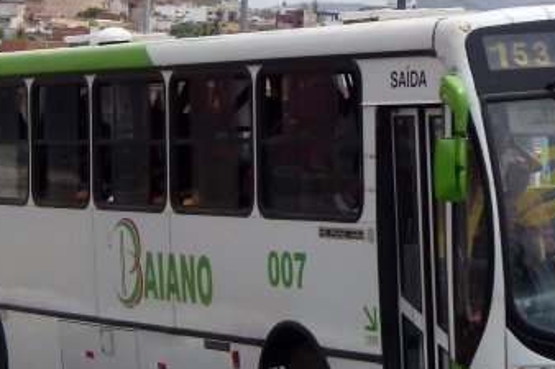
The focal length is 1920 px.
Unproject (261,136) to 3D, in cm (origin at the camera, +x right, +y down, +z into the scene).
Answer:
(-9, -29, 1161)

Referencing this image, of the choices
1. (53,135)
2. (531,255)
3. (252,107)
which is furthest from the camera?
(53,135)

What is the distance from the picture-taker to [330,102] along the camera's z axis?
36.0 ft

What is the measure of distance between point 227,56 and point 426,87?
2170 millimetres

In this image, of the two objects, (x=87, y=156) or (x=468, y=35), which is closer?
(x=468, y=35)

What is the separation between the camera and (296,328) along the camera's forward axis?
1127cm

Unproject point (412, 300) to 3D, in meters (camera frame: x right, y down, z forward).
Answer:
(0.73, 0.62, 10.28)

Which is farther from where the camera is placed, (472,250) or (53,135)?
(53,135)

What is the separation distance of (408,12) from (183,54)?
6.12 feet

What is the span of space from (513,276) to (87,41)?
6188 mm

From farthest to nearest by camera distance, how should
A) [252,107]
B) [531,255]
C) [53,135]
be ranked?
[53,135] > [252,107] > [531,255]

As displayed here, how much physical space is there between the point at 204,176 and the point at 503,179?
3.09 metres

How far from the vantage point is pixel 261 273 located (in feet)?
38.1

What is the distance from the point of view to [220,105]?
12079 millimetres

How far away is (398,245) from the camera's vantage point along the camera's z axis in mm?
10392

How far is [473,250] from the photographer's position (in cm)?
969

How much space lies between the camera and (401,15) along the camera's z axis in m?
11.3

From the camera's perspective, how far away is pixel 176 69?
1258 cm

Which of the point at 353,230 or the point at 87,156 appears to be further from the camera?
the point at 87,156

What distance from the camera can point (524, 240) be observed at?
956 centimetres

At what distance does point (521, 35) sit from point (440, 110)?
0.58m

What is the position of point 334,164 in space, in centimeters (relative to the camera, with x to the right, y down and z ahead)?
(32, -11, 1091)

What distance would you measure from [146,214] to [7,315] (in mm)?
2551
